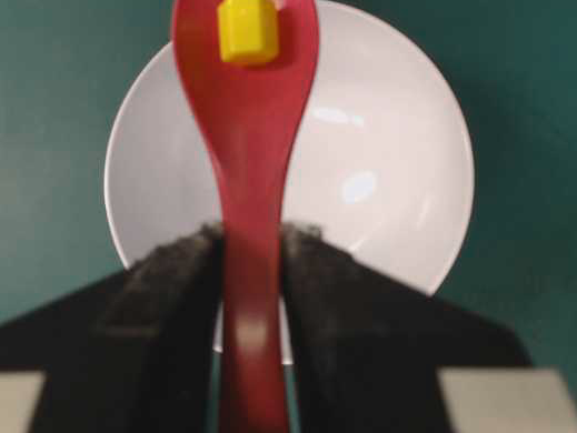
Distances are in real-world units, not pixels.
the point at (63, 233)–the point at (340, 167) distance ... 15cm
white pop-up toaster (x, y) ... Not in this picture
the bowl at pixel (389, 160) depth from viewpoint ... 34cm
